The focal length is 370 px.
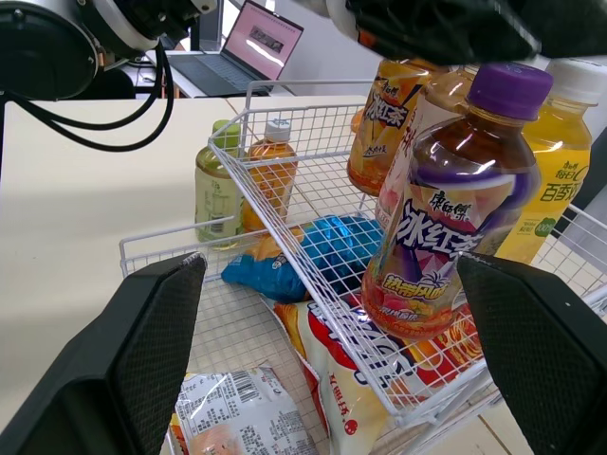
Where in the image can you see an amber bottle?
[276,174]

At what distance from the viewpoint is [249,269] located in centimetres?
38.5

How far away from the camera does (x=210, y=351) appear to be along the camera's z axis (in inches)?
14.29

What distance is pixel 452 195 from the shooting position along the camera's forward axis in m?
0.172

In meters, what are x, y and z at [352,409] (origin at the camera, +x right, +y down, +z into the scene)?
(0.038, 0.140, 0.289)

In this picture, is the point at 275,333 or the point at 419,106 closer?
the point at 419,106

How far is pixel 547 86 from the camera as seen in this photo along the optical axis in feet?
0.505

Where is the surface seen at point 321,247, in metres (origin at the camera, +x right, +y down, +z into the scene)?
(0.018, 0.018, 0.378)

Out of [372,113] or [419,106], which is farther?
[372,113]

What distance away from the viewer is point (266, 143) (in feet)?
1.426

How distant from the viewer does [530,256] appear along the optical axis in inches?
9.78

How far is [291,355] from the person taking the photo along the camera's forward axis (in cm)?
37.4

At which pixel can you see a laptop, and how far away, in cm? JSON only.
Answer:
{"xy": [270, 32], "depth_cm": 123.6}

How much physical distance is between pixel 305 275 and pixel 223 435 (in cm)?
13.7

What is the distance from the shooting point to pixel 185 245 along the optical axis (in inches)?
18.01

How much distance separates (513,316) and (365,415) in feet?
0.819

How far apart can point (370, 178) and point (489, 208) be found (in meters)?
0.185

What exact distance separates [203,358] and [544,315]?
1.113 ft

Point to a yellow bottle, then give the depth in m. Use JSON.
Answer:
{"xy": [560, 181], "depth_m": 0.206}
